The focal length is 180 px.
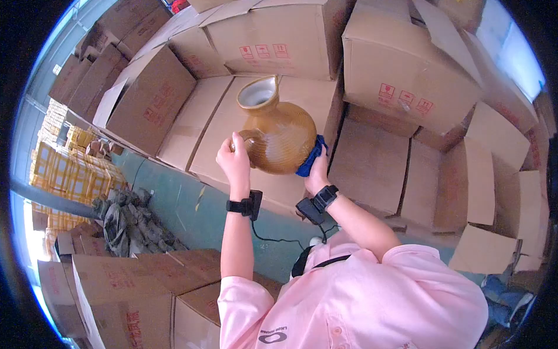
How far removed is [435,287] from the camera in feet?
0.431

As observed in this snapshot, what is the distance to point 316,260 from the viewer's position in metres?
0.434

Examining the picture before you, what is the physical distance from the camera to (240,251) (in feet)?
1.119

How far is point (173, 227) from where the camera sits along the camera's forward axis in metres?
1.748

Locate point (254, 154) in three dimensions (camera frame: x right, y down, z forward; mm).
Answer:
(-58, -47, 426)

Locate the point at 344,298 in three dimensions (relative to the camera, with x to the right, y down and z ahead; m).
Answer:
(0.095, 0.182, 0.208)

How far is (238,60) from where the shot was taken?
2.089 feet

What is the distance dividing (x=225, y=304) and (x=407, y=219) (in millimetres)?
929

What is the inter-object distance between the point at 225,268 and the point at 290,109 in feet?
1.251

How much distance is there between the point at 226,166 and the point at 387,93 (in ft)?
1.803

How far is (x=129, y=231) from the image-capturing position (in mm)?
1306

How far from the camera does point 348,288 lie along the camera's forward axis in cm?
21.9

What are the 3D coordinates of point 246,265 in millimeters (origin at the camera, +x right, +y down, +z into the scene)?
(-70, 190, 343)

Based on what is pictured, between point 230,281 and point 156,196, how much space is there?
7.795ft

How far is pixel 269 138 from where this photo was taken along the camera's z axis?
400 millimetres

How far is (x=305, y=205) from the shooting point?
1.330 feet
